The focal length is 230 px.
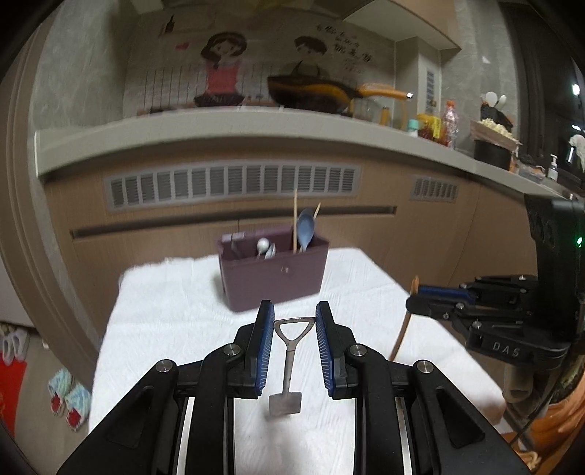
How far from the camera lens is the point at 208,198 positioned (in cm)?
43.0

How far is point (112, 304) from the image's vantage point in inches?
17.69

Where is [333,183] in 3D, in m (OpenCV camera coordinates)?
(0.095, -0.149, 0.504)

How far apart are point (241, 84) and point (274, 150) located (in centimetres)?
63.1

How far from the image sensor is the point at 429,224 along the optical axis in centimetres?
67.9

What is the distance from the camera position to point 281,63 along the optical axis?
760 mm

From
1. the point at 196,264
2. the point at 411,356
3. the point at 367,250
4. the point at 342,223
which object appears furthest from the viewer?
the point at 367,250

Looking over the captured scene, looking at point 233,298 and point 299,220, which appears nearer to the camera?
point 233,298

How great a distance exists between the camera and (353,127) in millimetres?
427

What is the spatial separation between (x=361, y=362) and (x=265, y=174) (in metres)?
0.43

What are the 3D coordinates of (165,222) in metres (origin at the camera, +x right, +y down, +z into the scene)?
(-0.274, -0.054, 0.429)

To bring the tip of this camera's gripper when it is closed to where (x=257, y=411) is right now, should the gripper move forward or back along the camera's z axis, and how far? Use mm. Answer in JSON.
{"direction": "forward", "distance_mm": 83}

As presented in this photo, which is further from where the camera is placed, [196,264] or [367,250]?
[367,250]

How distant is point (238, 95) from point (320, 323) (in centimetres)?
100.1

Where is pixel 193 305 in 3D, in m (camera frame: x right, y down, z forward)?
(-0.176, 0.104, 0.364)

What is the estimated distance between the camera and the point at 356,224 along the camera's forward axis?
577mm

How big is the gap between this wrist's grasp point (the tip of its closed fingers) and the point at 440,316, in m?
0.12

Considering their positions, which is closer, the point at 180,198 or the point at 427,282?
the point at 180,198

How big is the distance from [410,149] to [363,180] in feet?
0.54

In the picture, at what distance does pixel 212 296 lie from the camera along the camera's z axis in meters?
0.39

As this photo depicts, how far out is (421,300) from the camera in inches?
6.38

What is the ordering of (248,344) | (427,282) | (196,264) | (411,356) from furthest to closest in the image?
(427,282) → (196,264) → (411,356) → (248,344)

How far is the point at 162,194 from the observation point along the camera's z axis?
0.39 metres

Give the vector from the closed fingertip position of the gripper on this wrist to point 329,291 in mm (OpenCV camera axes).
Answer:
(71, 52, 301)

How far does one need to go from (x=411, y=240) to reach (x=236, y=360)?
74.0 centimetres

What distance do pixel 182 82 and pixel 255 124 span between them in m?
0.68

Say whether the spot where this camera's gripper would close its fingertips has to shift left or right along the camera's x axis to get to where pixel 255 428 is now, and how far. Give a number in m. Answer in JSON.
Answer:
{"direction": "left", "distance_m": 0.043}
